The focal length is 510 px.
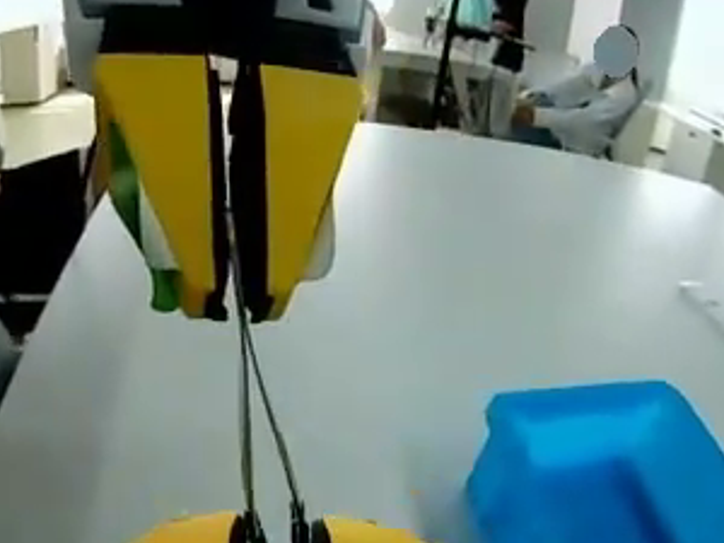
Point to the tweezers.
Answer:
(247,425)

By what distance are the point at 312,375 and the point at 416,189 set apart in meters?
0.33

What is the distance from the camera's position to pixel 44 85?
131.04 inches

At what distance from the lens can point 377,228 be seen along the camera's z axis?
45.4 centimetres

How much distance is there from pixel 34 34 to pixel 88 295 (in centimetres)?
394.9

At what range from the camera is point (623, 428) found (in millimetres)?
237

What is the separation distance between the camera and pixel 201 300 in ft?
0.24

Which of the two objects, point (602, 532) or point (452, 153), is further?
point (452, 153)

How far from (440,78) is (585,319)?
5.840 feet

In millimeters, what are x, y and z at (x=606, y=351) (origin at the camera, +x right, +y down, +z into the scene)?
(183, 56, 345)

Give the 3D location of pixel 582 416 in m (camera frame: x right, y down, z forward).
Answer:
(0.108, 0.068, 0.223)

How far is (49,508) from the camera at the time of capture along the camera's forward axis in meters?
0.17

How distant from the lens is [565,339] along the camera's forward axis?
35.1cm

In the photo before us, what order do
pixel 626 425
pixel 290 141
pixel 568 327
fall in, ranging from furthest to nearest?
1. pixel 568 327
2. pixel 626 425
3. pixel 290 141

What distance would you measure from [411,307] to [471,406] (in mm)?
96

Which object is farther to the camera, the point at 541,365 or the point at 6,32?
the point at 6,32

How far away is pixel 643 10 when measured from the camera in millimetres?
3381

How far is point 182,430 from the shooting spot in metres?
0.22
